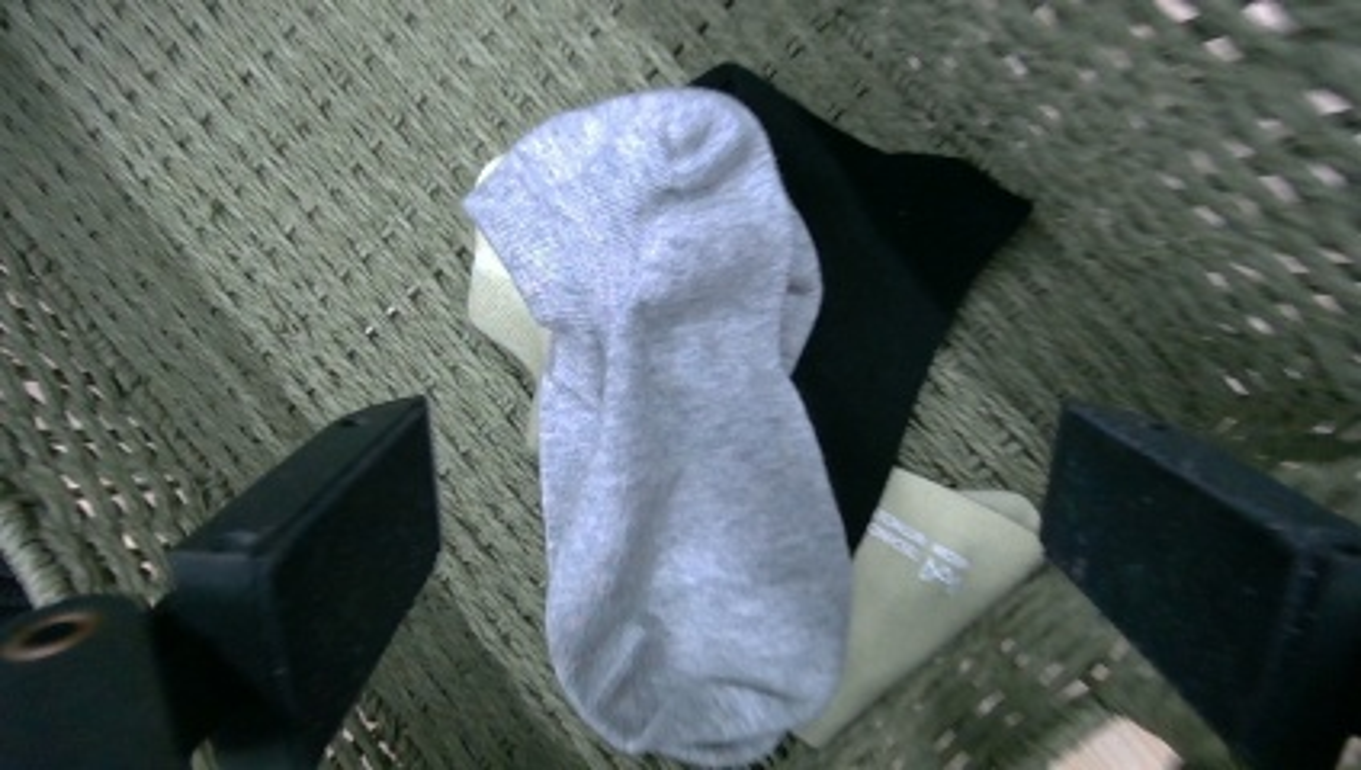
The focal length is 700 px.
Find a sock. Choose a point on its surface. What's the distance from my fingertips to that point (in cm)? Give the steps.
Where the fingertips would meet: at (734, 425), depth ≈ 11.2 cm
Sock: at (630, 210), depth ≈ 15.5 cm
Ahead = object depth − fingertip depth = 15.5 − 11.2 = 4.3 cm
Right of the fingertips ≈ -2.0 cm
Down from the fingertips ≈ -4.5 cm
Straight-line distance = √(ahead² + right² + down²) = √(4.3² + (-2.0)² + (-4.5)²) = 6.5 cm
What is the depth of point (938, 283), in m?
0.193
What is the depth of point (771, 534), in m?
0.164
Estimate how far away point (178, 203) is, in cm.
24.0
